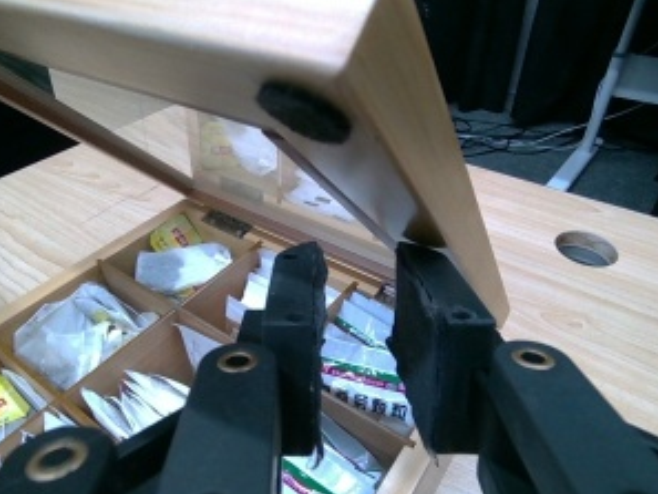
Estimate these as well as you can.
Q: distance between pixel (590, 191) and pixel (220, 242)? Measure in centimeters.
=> 181.3 centimeters
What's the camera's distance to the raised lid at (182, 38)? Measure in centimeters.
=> 5.6 centimeters
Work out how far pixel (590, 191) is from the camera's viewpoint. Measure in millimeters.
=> 1791 millimeters
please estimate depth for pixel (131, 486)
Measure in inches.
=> 2.4 inches
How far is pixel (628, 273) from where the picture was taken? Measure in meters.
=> 0.391 meters
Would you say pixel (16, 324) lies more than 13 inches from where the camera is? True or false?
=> False
